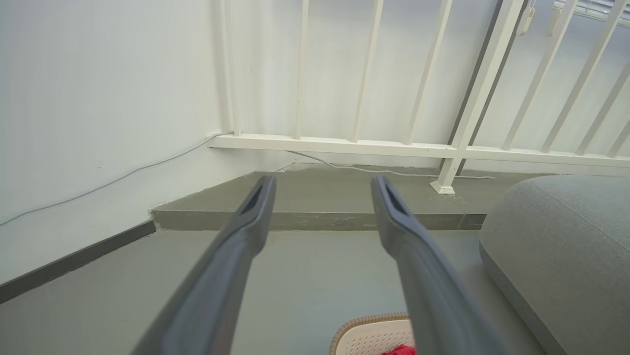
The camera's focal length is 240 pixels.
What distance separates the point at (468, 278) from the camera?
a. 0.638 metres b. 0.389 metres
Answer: a.
